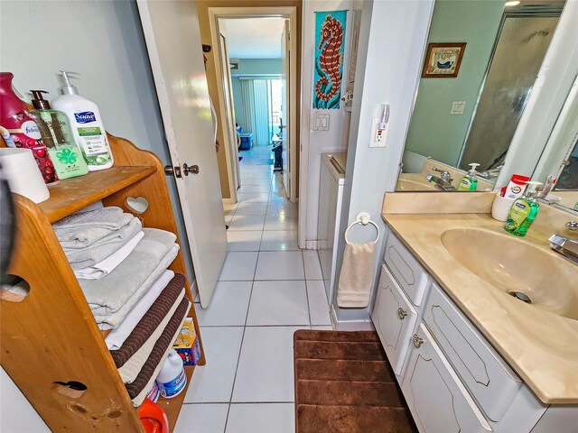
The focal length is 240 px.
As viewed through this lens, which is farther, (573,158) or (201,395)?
(201,395)

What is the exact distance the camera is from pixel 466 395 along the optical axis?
651 millimetres

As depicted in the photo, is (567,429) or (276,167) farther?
(276,167)

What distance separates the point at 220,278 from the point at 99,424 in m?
1.28

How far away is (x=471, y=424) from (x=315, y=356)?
830 millimetres

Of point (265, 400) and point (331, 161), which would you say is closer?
point (265, 400)

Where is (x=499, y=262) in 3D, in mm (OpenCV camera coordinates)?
(839, 181, 940)

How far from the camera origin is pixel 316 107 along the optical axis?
5.96 feet

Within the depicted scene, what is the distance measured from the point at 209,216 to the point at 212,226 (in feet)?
0.35

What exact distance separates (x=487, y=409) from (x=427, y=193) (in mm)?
802

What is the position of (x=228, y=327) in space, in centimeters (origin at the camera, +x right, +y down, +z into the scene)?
(-39, 72, 153)

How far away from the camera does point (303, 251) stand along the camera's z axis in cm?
233

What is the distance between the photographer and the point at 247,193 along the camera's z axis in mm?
3783

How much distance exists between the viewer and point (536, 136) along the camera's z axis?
3.19 feet

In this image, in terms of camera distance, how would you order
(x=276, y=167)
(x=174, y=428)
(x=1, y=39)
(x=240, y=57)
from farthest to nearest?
(x=240, y=57) > (x=276, y=167) > (x=174, y=428) > (x=1, y=39)

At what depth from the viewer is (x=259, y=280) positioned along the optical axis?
194 centimetres

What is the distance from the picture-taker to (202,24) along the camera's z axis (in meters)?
2.47

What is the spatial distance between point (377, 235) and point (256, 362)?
38.0 inches

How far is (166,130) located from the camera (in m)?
1.12

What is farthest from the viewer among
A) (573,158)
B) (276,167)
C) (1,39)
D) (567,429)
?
(276,167)

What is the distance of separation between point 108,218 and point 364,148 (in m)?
0.97

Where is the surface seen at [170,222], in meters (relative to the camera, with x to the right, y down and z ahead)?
(-0.47, 0.02, 0.93)

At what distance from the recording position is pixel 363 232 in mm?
1220
